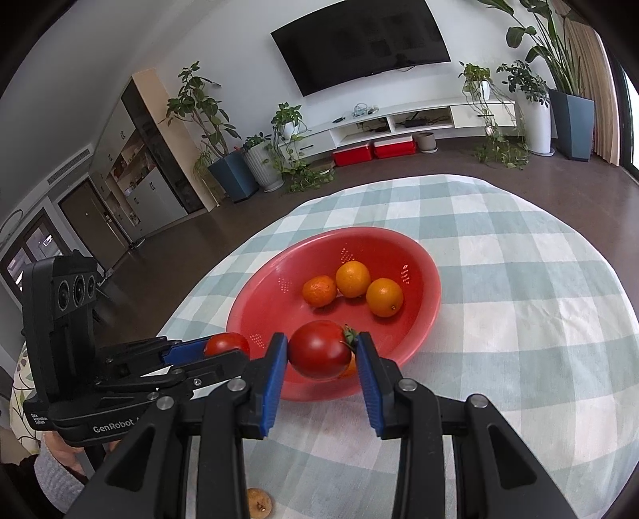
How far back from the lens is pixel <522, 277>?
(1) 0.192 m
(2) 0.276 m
1
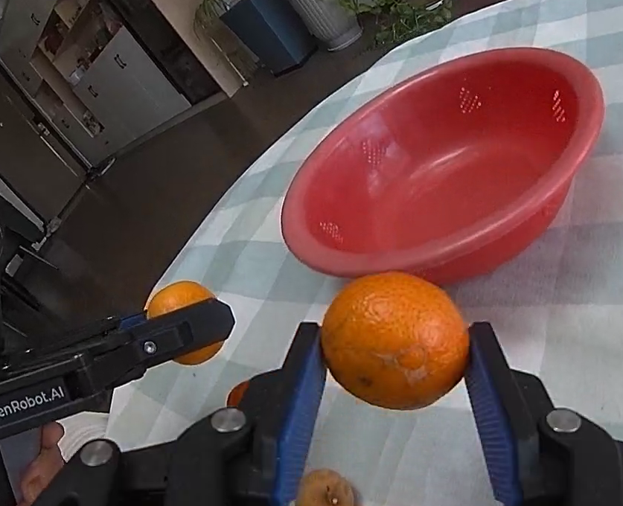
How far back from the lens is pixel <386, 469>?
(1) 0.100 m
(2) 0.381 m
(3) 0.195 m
3
